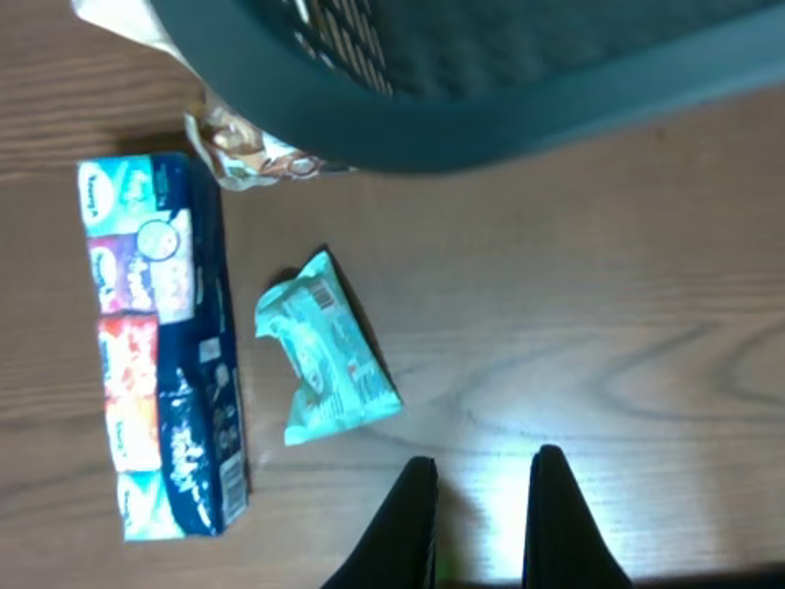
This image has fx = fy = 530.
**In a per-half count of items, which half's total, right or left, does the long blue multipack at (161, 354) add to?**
left

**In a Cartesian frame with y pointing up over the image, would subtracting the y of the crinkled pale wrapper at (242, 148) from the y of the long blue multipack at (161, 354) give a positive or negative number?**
negative

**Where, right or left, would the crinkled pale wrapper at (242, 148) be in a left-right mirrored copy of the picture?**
right

